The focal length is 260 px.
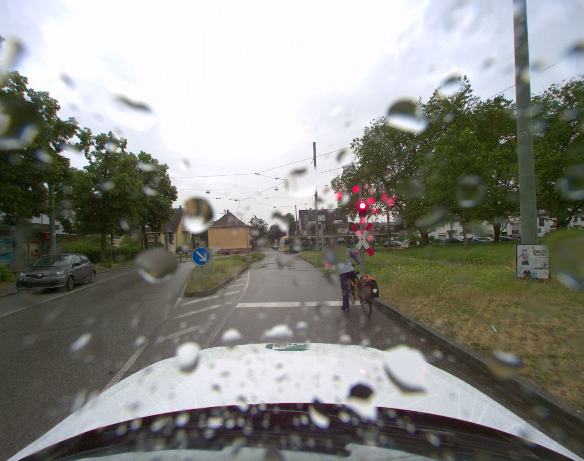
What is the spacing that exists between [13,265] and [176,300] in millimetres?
16956

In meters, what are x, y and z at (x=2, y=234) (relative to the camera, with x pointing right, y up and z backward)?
(-21.72, -0.27, -19.00)

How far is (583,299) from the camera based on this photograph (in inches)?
218

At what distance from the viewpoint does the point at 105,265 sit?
2129 centimetres

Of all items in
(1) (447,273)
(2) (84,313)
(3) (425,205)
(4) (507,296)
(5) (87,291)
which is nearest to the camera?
(4) (507,296)

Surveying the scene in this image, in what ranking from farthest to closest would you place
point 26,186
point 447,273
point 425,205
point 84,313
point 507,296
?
point 425,205, point 26,186, point 447,273, point 84,313, point 507,296

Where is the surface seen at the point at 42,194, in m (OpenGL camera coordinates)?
(-14.90, 2.08, -15.31)

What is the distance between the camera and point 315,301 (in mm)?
6768

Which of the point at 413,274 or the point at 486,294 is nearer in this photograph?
the point at 486,294

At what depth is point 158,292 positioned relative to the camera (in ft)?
26.8

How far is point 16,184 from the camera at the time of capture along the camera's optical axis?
13.9 meters

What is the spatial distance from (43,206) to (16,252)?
821cm

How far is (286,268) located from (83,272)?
411 inches

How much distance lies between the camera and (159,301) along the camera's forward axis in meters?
7.77

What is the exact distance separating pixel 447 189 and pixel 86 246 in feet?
118

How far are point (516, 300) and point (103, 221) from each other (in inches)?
1013

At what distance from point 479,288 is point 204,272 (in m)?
10.7

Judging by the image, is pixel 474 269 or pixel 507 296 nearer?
pixel 507 296

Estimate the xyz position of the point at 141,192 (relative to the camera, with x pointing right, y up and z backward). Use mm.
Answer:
(-13279, 3294, -22793)

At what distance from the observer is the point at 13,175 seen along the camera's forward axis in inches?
499

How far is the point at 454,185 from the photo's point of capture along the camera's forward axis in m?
20.4

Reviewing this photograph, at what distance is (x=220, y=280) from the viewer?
10129 mm
